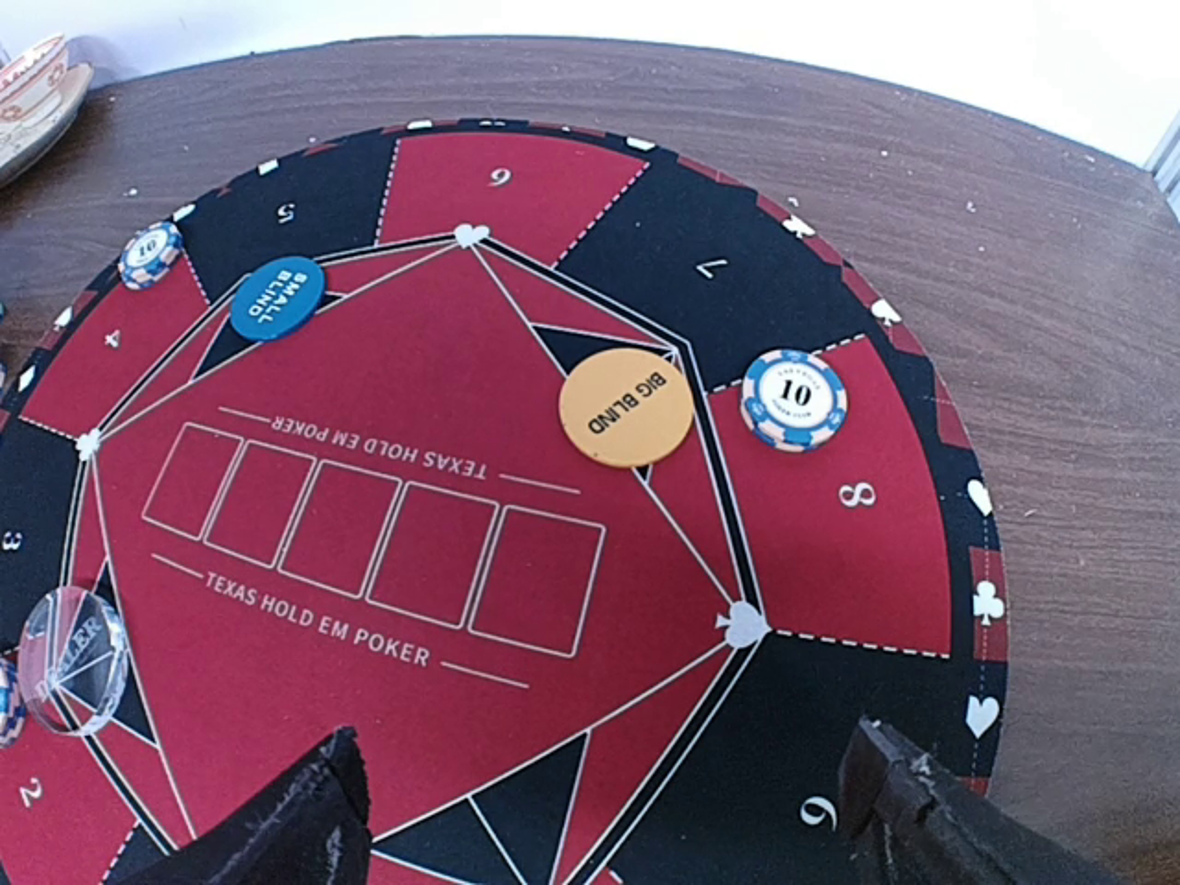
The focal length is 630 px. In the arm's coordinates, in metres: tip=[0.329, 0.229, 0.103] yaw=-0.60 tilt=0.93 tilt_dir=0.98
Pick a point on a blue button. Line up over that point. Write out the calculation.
Blue button: pixel (281, 295)
Spot straight below the gripper: (613, 767)
Offset right in the image ≈ -0.146 m
Offset up in the image ≈ 0.186 m
Image right, in the arm's axes = (cos(yaw), sin(yaw)) = (cos(-0.60), sin(-0.60)) = (0.825, -0.565)
Image up, in the arm's axes = (-sin(yaw), cos(yaw)) = (0.565, 0.825)
Move = offset right * image right + offset up * image up = -0.146 * (0.825, -0.565) + 0.186 * (0.565, 0.825) = (-0.015, 0.236) m
Target = tip + move = (0.329, 0.229) + (-0.015, 0.236) = (0.314, 0.465) m
Length of the move = sqrt((-0.015)^2 + 0.236^2) = 0.236 m
Lined up before moving (within 0.02 m)? 0.236 >= 0.02, so no
